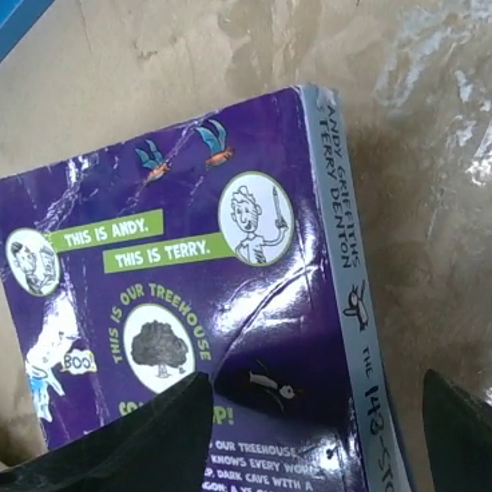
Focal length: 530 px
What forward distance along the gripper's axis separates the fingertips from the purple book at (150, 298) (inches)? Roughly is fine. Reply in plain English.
The fingertips would draw even with the purple book at (150, 298) after a forward move of 1 inch.

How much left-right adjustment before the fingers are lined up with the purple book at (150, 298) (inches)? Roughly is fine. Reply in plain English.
Measured sideways from the fingers, the position of the purple book at (150, 298) is 2 inches to the left.

